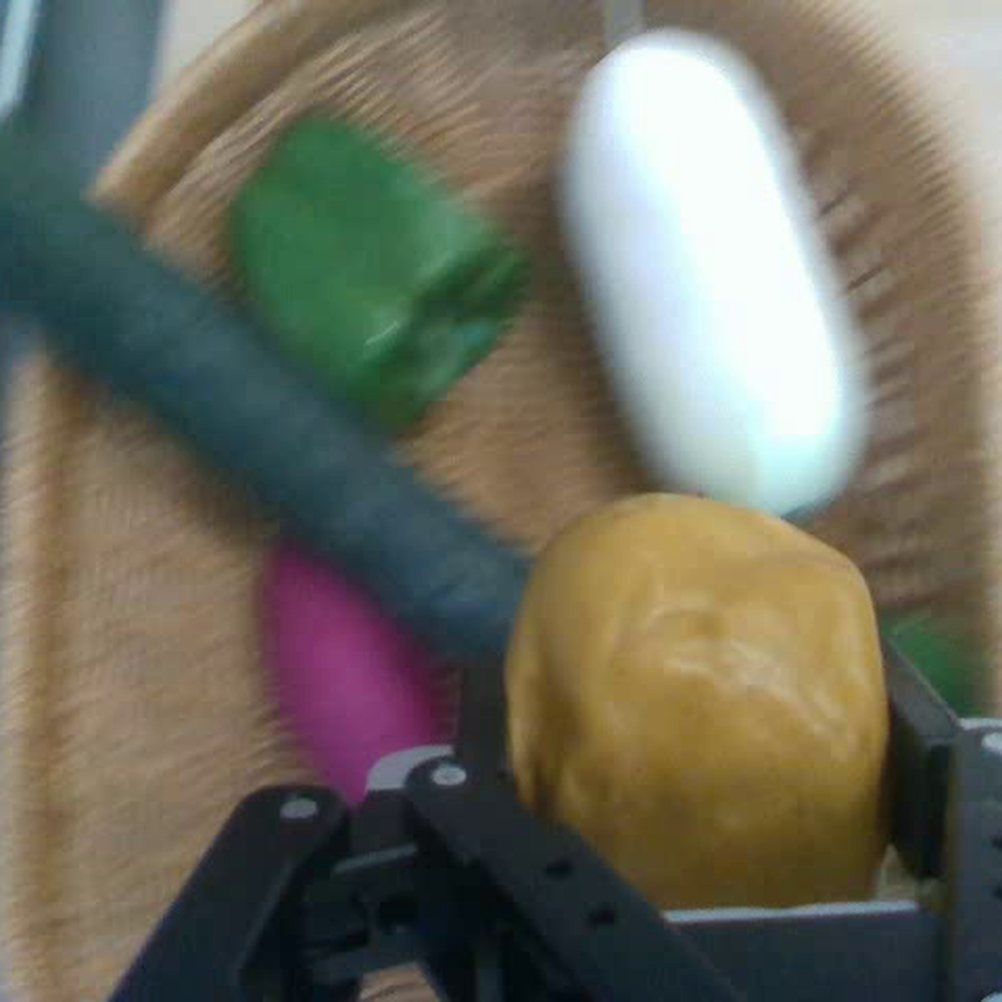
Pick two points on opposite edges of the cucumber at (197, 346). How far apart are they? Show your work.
Physical span ≈ 3.6 cm
Edge pixels: (149, 408), (231, 305)
Span in the image = √((231 - 149)² + (408 - 305)²) = 132 px
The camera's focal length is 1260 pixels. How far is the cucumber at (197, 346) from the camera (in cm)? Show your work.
Depth = focal length · physical span / span in the image = 1260 · 3.6 / 132 = 34.4 cm
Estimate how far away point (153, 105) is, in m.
0.365
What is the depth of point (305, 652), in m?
0.335
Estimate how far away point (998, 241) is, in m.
0.313
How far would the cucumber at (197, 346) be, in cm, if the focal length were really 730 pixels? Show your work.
Depth = focal length · physical span / span in the image = 730 · 3.6 / 132 = 19.9 cm
